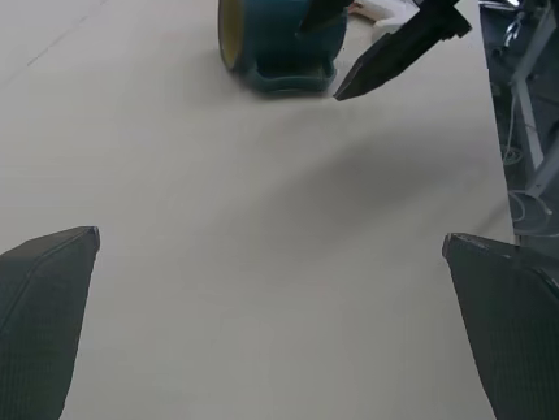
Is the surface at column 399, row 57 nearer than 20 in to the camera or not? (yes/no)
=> Yes
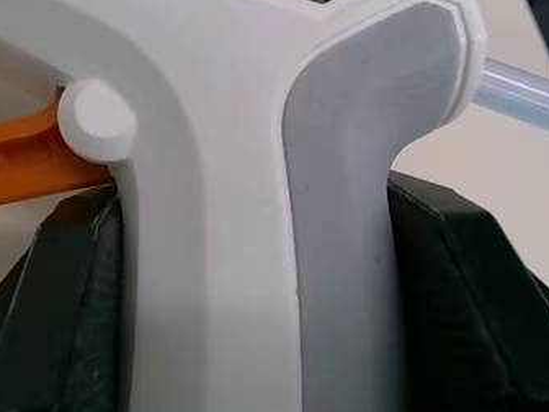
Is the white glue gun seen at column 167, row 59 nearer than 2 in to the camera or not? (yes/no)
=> No
